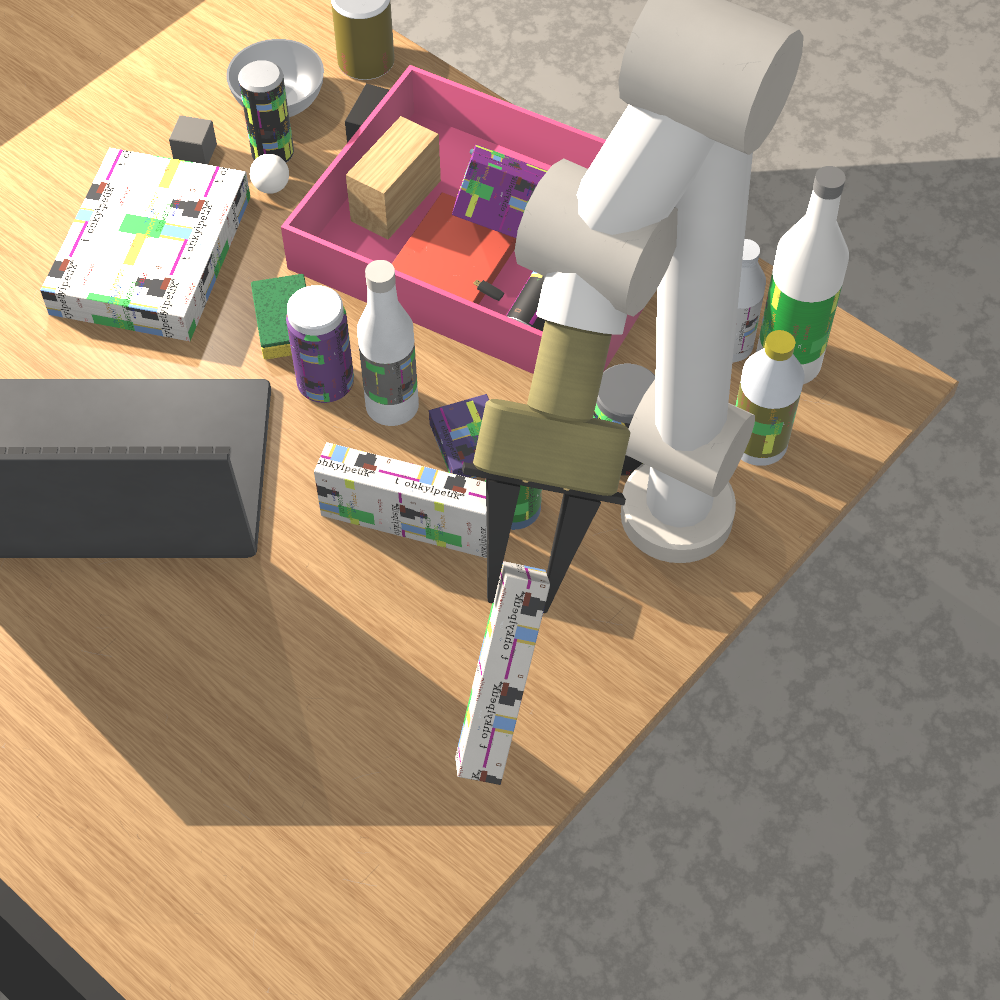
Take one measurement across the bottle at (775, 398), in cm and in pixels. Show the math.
Real size ≈ 6.2 cm
Edges: (739, 390), (797, 404)
Size in pixels = √((797 − 739)² + (404 − 390)²) = 60 px
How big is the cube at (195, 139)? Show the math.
Real size ≈ 5.7 cm
Edges: (170, 136), (216, 143)
Size in pixels = √((216 − 170)² + (143 − 136)²) = 47 px
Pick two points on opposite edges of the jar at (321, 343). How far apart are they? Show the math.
Real size ≈ 6.3 cm
Edges: (291, 348), (349, 339)
Size in pixels = √((349 − 291)² + (348 − 339)²) = 59 px
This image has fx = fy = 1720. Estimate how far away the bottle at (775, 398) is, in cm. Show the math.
Depth = focal length × real size ÷ size in pixels = 1720 × 6.2 ÷ 60 = 177.7 cm
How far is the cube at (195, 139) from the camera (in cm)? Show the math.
Depth = focal length × real size ÷ size in pixels = 1720 × 5.7 ÷ 47 = 208.6 cm
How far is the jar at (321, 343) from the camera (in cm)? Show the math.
Depth = focal length × real size ÷ size in pixels = 1720 × 6.3 ÷ 59 = 183.7 cm
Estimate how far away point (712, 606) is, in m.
1.805
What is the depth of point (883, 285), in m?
3.186
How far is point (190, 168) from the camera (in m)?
2.078
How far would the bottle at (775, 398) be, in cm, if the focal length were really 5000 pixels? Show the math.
Depth = focal length × real size ÷ size in pixels = 5000 × 6.2 ÷ 60 = 516.7 cm
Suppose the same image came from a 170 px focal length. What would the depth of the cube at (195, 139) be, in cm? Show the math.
Depth = focal length × real size ÷ size in pixels = 170 × 5.7 ÷ 47 = 20.6 cm
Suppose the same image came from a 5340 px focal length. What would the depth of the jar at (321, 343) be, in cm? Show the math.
Depth = focal length × real size ÷ size in pixels = 5340 × 6.3 ÷ 59 = 570.2 cm
